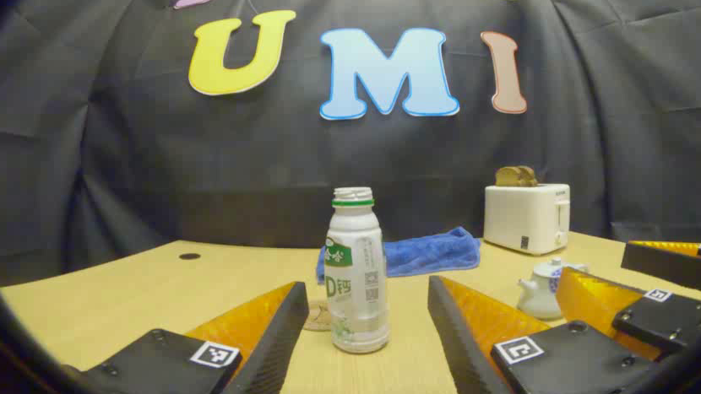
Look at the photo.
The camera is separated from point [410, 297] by 40.3 cm.
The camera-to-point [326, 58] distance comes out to 67.8 cm.
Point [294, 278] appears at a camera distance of 50.3 cm.
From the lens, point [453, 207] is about 71.6 cm away.
